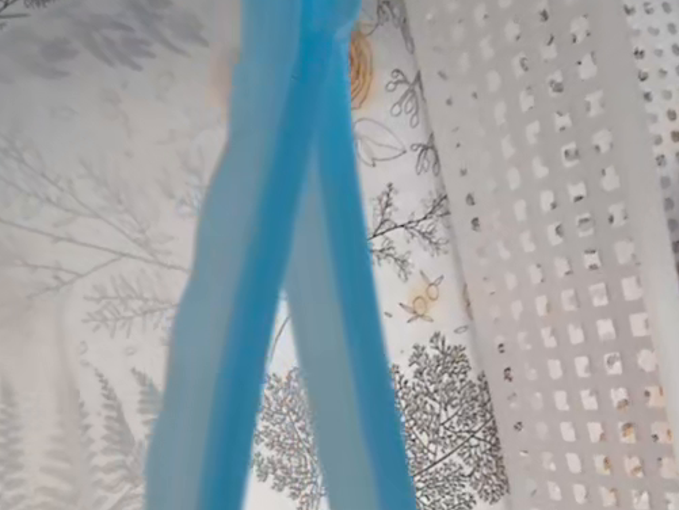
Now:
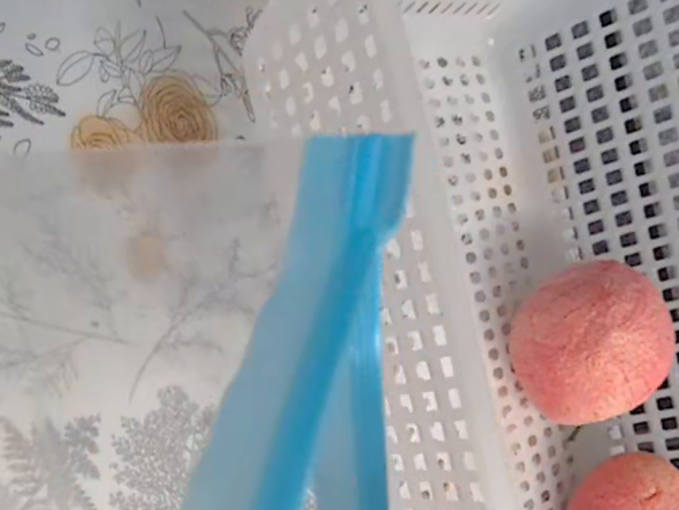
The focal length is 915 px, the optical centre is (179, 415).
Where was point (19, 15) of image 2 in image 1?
out of view
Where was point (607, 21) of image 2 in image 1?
out of view
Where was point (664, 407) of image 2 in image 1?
out of view
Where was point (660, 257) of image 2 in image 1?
out of view
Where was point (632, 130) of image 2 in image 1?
out of view
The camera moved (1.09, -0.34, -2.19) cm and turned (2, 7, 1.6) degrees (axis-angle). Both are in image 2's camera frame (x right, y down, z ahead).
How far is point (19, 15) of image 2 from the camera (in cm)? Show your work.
In image 1: out of view, so can't triangulate
Depth ~ 32.6 cm
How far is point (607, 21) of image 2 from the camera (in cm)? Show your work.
In image 1: out of view, so can't triangulate
Depth ~ 47.0 cm
